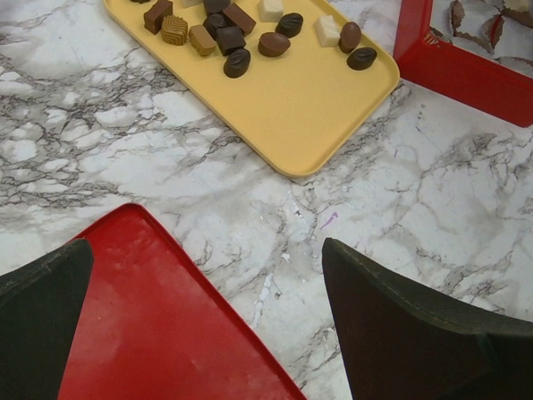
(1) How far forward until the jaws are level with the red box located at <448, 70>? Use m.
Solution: 0.316 meters
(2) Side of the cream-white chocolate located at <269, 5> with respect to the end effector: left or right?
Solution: Right
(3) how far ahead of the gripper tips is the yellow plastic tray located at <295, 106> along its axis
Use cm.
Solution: 27.0 centimeters
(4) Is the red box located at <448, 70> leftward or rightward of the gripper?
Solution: Right
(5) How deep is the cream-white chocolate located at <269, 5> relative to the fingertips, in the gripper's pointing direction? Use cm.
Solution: 37.8 centimeters
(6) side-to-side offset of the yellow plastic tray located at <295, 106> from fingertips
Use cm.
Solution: Right: 8.8 centimeters
